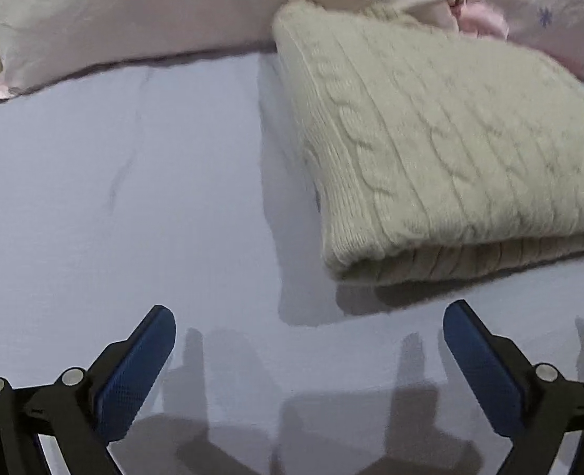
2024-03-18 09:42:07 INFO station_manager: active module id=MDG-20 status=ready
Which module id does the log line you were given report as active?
MDG-20

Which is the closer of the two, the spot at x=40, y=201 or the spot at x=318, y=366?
The spot at x=318, y=366

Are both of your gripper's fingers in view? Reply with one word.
Yes

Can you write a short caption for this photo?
A robot gripper reaches towards a folded cream cable-knit item on a pale sheet.

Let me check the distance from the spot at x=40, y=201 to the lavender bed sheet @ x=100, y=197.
5.1 centimetres

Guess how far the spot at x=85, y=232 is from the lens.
15.0 centimetres

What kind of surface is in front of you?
A pale, fabric-covered surface, like a bed

